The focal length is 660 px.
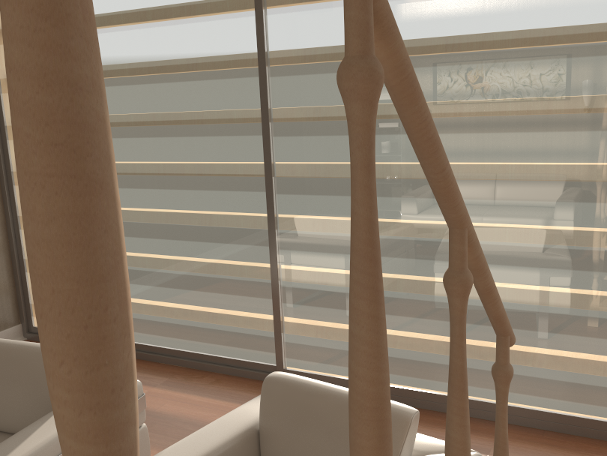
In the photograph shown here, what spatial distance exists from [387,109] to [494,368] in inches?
78.9

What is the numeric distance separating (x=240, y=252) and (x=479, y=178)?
148cm

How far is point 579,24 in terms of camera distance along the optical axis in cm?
288

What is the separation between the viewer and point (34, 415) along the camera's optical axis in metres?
2.62

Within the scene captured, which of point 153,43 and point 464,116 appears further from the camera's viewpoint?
point 153,43

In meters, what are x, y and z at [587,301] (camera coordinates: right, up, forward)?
(1.32, -0.34, 3.08)

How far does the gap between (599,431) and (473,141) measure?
4.97ft

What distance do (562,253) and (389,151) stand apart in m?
0.97

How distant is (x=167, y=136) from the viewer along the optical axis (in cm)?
404

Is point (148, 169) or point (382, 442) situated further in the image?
point (148, 169)

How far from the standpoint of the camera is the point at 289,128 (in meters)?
3.62

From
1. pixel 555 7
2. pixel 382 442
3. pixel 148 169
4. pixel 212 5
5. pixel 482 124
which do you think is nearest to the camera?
pixel 382 442

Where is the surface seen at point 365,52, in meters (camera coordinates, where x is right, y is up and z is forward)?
(0.06, 0.18, 0.70)

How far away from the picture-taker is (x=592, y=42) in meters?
2.87

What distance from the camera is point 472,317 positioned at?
3351 mm

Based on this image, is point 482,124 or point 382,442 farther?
point 482,124

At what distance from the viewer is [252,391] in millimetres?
3899

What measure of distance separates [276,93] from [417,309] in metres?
1.38

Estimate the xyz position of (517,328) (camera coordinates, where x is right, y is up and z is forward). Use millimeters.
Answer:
(1053, -492, 3258)

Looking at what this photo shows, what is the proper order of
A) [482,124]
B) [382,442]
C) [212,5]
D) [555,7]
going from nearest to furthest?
[382,442] → [555,7] → [482,124] → [212,5]

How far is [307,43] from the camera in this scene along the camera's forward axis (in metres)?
3.47

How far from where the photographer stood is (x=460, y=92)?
10.4ft

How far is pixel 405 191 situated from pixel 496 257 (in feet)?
1.82
